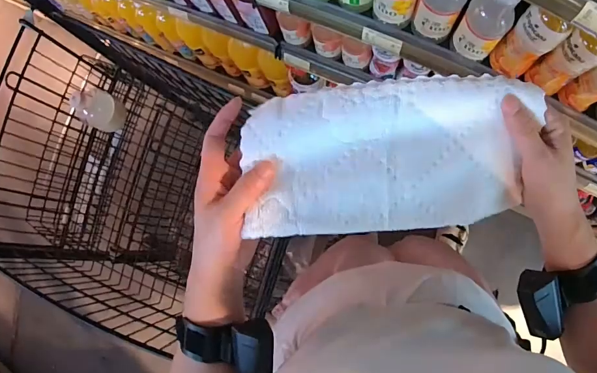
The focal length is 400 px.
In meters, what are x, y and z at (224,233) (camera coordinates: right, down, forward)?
(-0.061, 0.038, 0.321)

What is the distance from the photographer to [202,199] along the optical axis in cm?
32.4

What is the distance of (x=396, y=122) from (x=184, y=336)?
26.4 cm

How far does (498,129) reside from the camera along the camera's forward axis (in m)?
0.275

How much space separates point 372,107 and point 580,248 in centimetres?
21.0

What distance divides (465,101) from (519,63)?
29.0 centimetres

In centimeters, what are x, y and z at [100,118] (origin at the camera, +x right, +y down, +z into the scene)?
(-36.4, -11.1, 65.4)

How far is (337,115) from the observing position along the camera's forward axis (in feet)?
1.009

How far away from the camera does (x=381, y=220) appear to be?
0.304 meters

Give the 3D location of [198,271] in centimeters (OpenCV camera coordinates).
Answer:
(-8.8, 7.3, 33.4)

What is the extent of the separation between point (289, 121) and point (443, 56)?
0.346m

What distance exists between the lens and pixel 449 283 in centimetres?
43.6

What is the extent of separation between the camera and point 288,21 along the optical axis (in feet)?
2.440

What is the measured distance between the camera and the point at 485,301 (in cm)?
41.7

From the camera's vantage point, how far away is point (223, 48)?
1035 mm

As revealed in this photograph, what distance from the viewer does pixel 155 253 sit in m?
0.710
